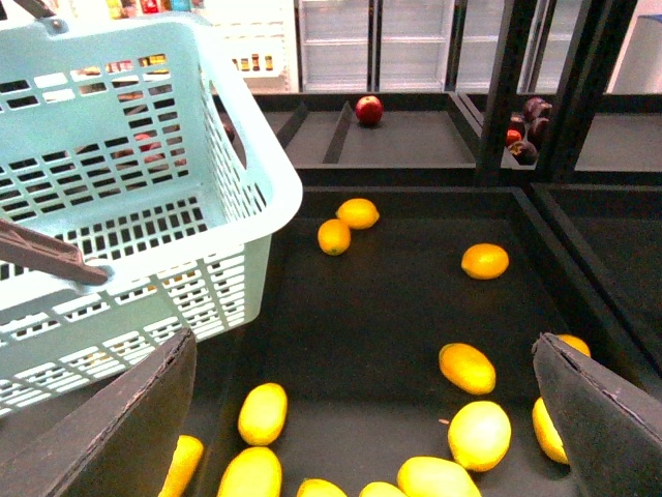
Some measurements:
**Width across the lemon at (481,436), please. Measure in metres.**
0.073 m.

